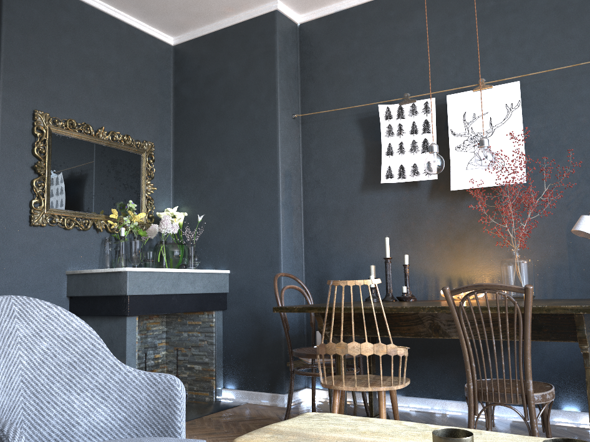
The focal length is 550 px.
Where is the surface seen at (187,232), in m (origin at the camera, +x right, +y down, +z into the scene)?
(-0.88, 0.09, 4.53)

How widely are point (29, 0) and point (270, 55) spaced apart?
1.68m

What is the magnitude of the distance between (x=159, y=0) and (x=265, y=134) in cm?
129

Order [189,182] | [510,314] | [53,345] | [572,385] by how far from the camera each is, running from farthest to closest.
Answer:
[189,182] → [572,385] → [510,314] → [53,345]

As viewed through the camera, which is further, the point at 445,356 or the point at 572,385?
the point at 445,356

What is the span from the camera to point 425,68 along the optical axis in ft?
12.7

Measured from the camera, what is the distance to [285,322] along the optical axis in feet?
10.7

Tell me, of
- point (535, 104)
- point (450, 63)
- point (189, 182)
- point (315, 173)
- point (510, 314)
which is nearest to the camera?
point (510, 314)

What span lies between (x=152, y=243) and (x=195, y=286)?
28.3 inches

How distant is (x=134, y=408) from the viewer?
1566 millimetres

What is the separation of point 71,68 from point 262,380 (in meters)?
2.62

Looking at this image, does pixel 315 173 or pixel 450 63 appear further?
pixel 315 173

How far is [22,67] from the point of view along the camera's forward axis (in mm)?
3615

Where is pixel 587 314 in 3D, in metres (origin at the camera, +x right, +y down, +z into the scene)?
(1.23, 0.39, 2.32)

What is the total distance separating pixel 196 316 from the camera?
4.25 m

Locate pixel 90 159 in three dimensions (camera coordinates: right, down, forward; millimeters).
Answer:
(-1469, -442, 3976)

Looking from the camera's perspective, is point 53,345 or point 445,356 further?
point 445,356

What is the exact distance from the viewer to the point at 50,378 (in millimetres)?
1467

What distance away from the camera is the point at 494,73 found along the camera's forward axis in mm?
3605

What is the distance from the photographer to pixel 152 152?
4.48 meters

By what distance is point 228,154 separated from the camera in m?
4.37

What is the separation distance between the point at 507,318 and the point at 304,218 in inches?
93.8

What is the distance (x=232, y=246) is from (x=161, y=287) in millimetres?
762
